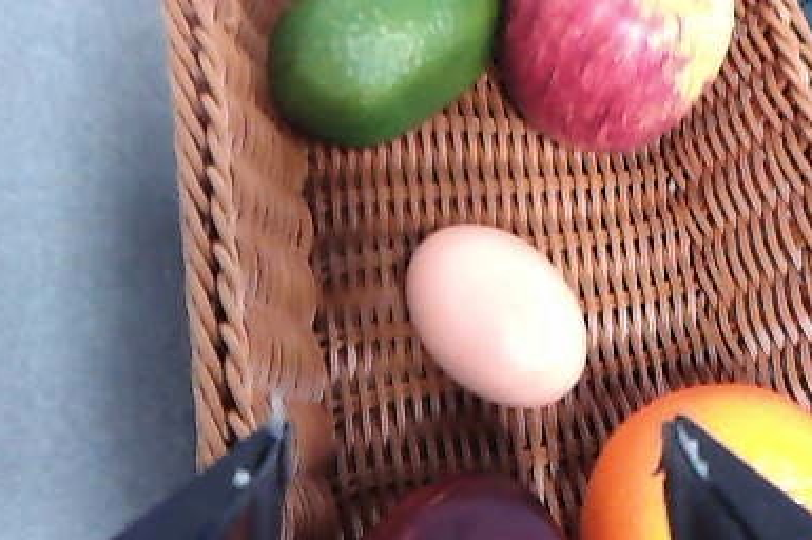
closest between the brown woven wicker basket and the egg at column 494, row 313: the egg
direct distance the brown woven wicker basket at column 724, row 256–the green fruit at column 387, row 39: 134 mm
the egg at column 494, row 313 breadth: 59 mm
